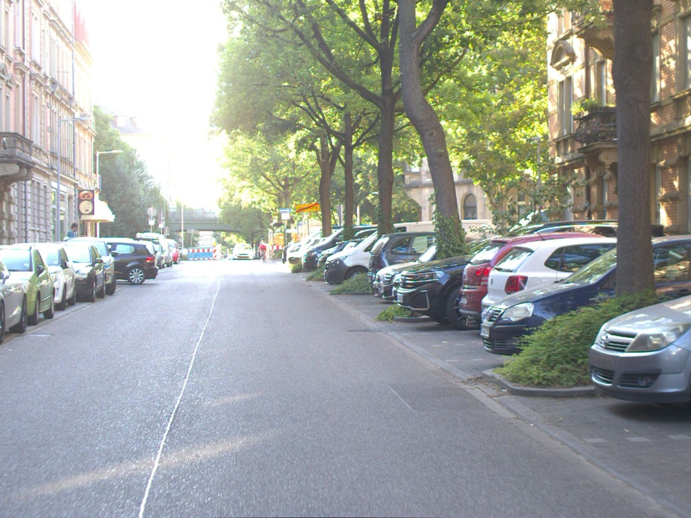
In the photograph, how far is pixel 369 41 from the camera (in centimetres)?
4277

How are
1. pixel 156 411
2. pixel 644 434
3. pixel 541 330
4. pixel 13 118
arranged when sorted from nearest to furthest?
pixel 644 434 → pixel 156 411 → pixel 541 330 → pixel 13 118

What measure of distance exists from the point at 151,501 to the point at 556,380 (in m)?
6.27

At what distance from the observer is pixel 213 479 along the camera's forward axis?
31.0 feet

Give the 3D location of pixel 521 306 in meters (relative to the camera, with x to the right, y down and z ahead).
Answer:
(2.00, 0.53, 16.86)

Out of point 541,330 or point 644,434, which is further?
point 541,330

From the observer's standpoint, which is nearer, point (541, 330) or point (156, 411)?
point (156, 411)

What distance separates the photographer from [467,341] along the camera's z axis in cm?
2173

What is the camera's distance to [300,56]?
4317cm

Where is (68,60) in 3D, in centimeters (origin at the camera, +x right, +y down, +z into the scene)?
(-1386, -989, 7374)

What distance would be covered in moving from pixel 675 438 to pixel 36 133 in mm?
53709

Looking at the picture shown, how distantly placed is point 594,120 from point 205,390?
2953 centimetres

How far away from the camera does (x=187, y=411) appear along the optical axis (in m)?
13.1

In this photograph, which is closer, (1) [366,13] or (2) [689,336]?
(2) [689,336]

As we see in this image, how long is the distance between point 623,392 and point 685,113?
26315 millimetres

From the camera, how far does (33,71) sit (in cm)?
6076

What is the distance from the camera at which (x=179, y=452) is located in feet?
35.0

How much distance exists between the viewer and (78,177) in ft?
252

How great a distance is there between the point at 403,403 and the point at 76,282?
19.9 meters

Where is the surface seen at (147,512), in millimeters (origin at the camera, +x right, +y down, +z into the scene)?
(-1124, 1431, 8391)

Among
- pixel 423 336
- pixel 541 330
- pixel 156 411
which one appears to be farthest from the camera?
pixel 423 336

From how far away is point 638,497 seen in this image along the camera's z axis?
8.94 m

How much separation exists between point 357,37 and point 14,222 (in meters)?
18.9
